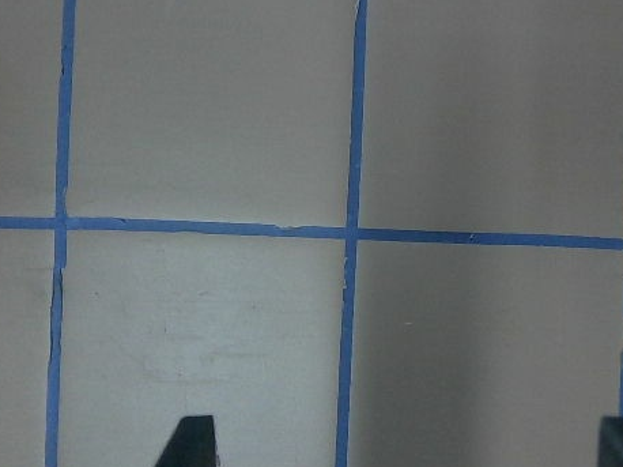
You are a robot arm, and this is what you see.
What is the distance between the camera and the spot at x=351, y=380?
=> 53.4 cm
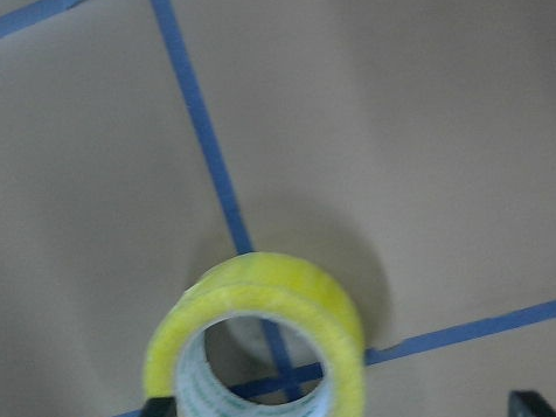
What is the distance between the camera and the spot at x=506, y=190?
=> 28.4 cm
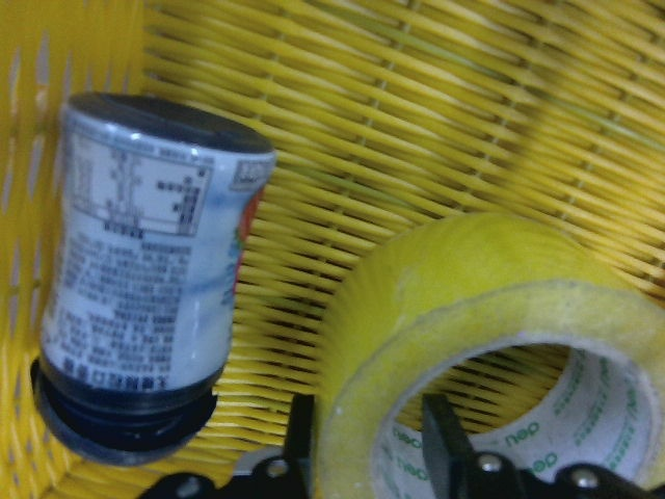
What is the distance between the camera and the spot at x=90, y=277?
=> 11.0 cm
